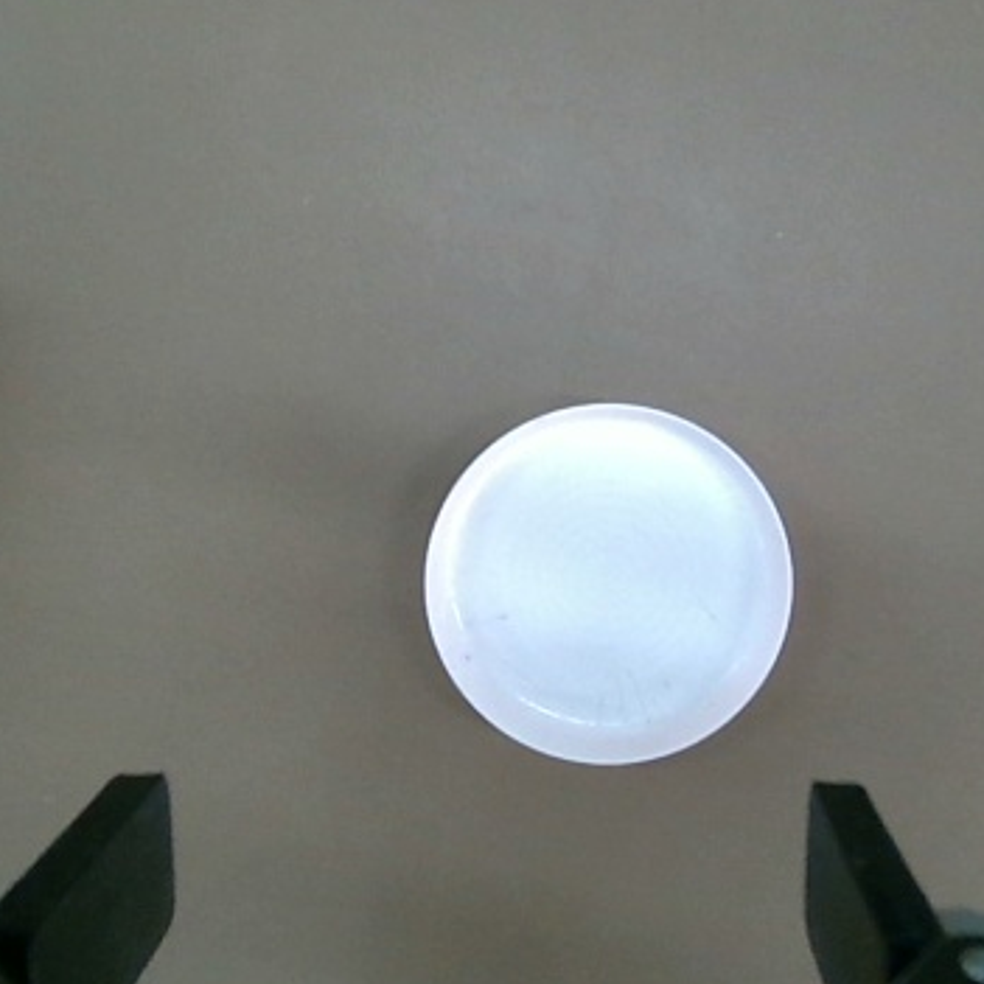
[request] Project the fingertip-to-pink plate at (x=606, y=576) vector onto the approach axis: how long is it, in m?
[reply] 0.38 m forward.
[request] Tell me if the tool tip is pointed at the pink plate at (x=606, y=576) with no more than 0.036 m of miss. Write 1 for yes and 0 for no.
[reply] 0
